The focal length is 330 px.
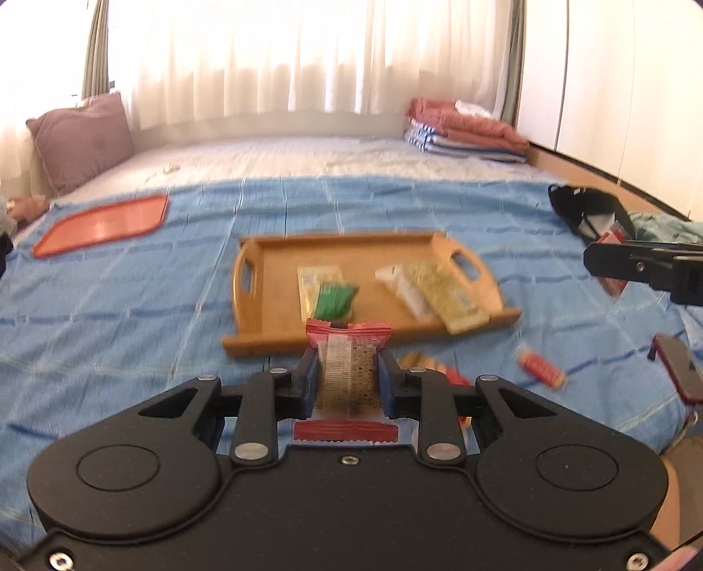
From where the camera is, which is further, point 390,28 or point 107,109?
point 390,28

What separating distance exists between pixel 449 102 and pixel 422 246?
56.10 inches

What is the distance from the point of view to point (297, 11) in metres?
1.210

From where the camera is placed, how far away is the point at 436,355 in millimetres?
358

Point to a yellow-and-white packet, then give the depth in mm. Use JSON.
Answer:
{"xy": [440, 294], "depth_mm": 409}

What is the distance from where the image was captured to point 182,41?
3.863ft

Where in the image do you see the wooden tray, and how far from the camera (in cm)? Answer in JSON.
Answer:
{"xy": [259, 281], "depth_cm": 44.8}

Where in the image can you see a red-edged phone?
[677, 369]

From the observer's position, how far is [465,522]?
0.040 meters

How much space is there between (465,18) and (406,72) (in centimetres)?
52.9

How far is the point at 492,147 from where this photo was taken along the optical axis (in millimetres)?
1379

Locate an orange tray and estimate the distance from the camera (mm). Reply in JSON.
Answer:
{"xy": [103, 224], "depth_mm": 618}

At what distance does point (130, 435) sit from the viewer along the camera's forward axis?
0.055m

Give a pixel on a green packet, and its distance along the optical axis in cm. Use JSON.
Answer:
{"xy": [334, 301], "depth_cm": 39.2}

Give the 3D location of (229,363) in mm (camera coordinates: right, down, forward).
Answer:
(-130, 93, 327)

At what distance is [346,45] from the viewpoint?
1.356m

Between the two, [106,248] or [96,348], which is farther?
[106,248]

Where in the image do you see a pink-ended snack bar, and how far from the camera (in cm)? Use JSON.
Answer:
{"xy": [349, 374], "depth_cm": 13.9}

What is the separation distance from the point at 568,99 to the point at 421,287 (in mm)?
1380

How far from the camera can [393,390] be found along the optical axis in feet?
0.323

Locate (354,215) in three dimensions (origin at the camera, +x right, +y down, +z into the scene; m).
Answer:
(0.009, -0.131, 0.688)

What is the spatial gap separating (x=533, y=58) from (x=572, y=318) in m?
1.574

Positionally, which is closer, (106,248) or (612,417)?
(612,417)
